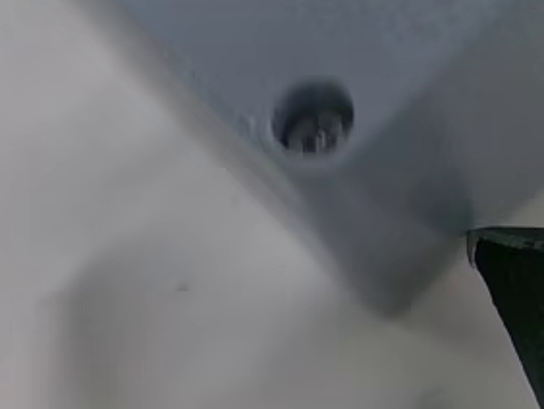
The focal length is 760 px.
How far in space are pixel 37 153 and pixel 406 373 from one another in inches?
3.13

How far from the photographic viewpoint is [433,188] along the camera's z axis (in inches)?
3.48

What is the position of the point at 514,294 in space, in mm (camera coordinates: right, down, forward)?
(29, 11, 95)

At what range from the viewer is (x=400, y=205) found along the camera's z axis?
0.086m

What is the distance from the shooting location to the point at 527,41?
0.260 feet

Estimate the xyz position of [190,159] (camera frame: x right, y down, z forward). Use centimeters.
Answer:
(-1.5, -0.8, 13.7)

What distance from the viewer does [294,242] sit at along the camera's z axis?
125 mm

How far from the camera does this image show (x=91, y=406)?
11.8cm

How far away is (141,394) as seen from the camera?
0.118m

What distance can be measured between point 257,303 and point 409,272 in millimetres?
27

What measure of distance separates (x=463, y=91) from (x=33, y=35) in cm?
10.8

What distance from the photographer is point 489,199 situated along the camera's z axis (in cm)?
10.2

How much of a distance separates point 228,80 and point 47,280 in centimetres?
7.0

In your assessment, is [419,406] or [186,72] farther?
[419,406]

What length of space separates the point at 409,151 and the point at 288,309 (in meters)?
0.050

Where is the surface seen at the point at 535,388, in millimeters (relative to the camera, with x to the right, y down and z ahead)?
(32, 22, 93)

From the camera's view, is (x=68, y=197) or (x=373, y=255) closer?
(x=373, y=255)

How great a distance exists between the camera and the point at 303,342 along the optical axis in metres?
0.118

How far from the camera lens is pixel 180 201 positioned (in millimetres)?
133

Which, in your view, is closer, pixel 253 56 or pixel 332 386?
pixel 253 56
